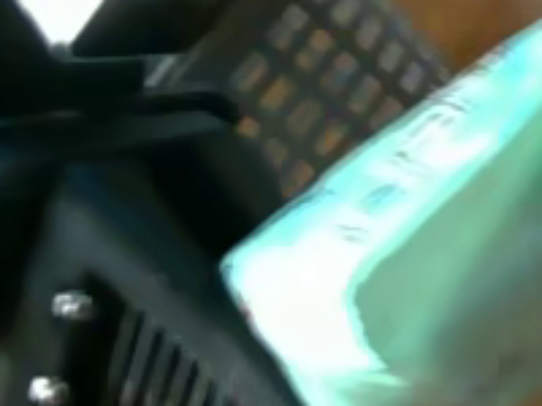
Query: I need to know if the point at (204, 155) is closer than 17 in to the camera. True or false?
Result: True.
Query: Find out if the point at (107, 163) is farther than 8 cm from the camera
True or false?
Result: True.
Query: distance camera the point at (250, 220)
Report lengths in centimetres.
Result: Around 19.2 cm.
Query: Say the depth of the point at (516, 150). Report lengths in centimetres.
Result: Somewhere near 11.8 cm.
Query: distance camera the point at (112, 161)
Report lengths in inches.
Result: Somewhere near 6.9 in.
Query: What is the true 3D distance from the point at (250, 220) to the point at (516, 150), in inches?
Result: roughly 3.3 in
